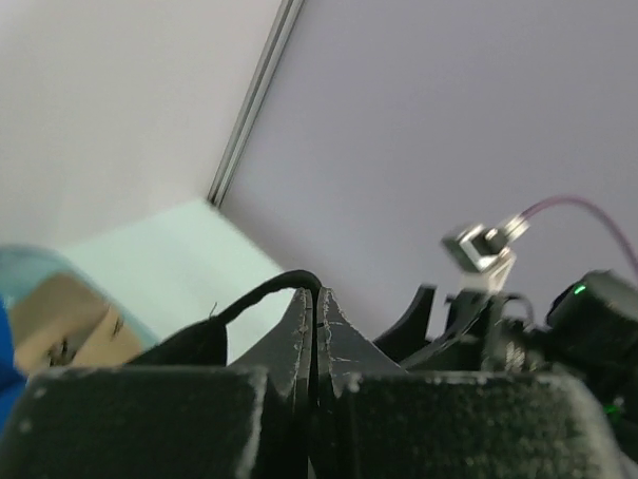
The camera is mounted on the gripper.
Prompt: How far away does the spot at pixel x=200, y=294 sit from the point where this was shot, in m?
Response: Its depth is about 0.743 metres.

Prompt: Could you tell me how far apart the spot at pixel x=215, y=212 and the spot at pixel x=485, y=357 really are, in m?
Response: They're about 0.729 metres apart.

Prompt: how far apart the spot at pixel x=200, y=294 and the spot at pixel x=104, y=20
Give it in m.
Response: They're about 0.443 metres apart.

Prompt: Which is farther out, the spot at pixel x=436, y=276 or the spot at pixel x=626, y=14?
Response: I think the spot at pixel x=436, y=276.

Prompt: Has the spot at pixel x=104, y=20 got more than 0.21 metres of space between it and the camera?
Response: Yes

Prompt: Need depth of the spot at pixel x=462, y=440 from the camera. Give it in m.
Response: It's roughly 0.031 metres from the lens.

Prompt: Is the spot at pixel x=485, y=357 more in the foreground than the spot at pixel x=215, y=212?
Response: Yes

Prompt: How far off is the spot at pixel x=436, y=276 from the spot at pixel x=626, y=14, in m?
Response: Straight line: 0.472 metres.

